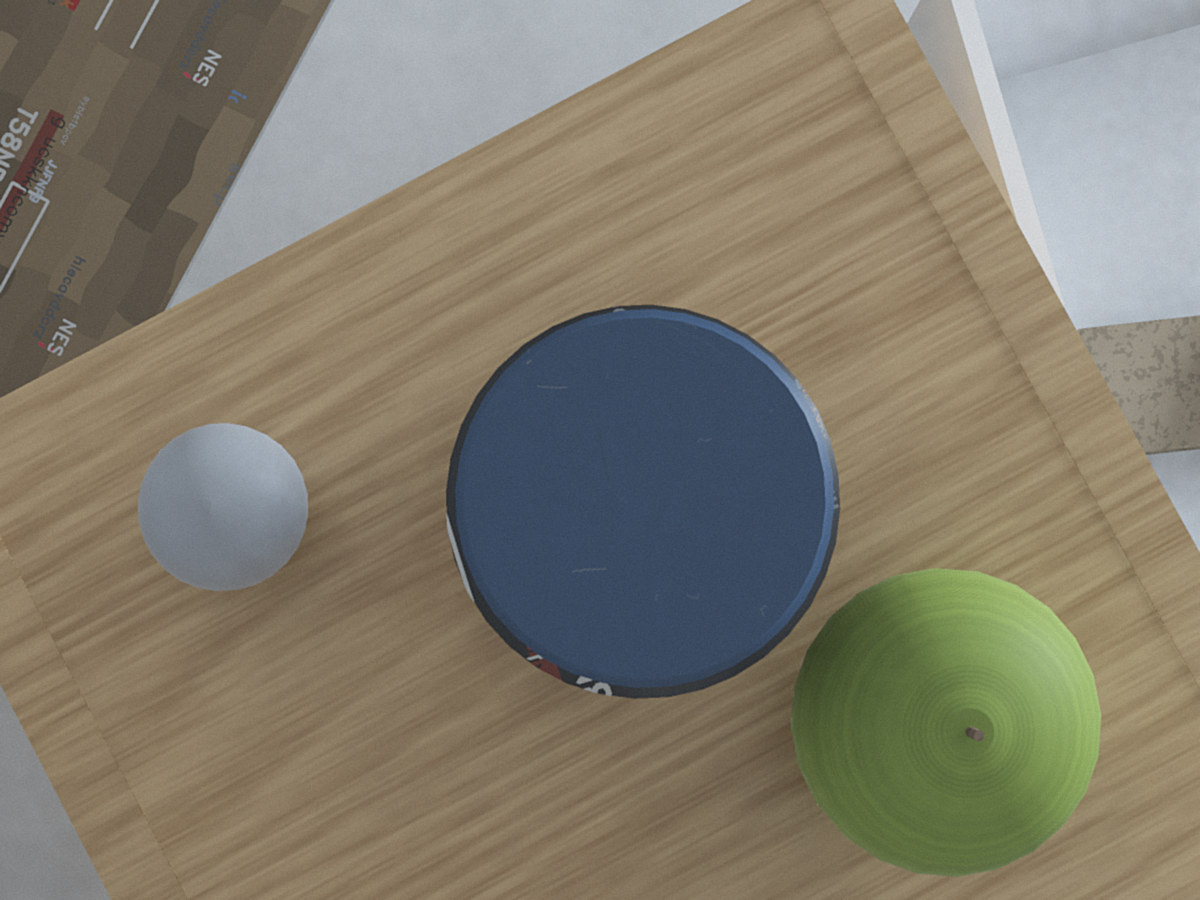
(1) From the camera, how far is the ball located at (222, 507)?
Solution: 487 mm
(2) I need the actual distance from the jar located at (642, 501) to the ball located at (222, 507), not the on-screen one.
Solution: 125 mm
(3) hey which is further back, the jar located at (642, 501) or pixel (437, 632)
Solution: pixel (437, 632)
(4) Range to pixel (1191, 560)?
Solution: 528 mm
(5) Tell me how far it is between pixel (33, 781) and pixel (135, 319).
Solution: 866 mm
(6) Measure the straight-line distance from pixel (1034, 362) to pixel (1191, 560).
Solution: 67 mm
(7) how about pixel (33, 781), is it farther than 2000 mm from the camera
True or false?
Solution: false
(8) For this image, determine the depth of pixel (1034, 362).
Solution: 531 mm
